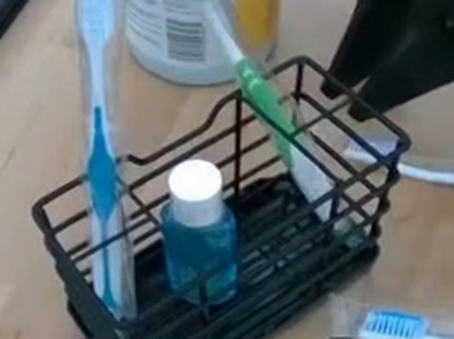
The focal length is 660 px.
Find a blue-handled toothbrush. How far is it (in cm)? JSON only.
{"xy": [101, 140], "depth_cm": 26.1}
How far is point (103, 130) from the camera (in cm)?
25.8
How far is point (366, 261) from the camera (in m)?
0.355
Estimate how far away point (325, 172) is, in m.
0.322
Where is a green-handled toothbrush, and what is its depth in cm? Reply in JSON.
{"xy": [237, 49], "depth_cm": 28.4}
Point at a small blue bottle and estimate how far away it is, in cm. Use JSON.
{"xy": [198, 241], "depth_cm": 28.9}
